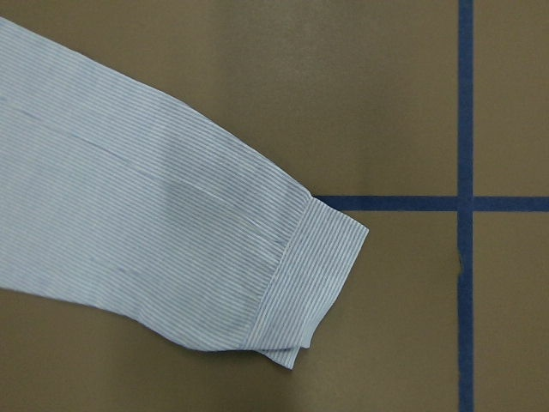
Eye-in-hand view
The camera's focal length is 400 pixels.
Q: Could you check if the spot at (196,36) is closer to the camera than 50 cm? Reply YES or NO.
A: YES
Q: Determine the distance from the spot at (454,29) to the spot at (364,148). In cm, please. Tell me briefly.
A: Looks like 9.8 cm.
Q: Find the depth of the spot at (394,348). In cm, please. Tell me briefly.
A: Approximately 25.7 cm.
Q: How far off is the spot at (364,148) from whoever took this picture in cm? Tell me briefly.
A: 26.0 cm or so.
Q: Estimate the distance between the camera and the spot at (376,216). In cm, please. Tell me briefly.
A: Approximately 25.9 cm.
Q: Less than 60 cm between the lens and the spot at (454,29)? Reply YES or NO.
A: YES
